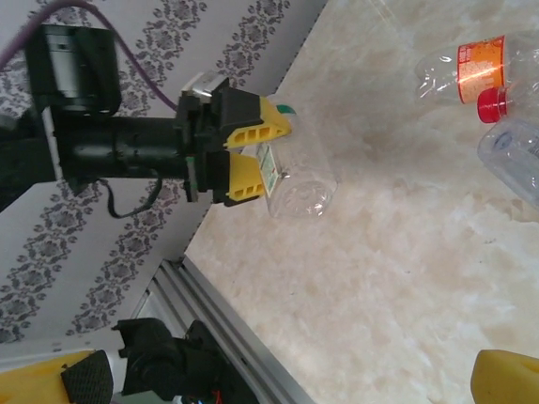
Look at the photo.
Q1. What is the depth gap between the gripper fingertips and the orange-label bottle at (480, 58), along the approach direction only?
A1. 12.8 inches

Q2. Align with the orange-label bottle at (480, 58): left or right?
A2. Right

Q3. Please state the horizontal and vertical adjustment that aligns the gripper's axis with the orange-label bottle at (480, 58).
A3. Right by 7.4 inches, up by 2.6 inches

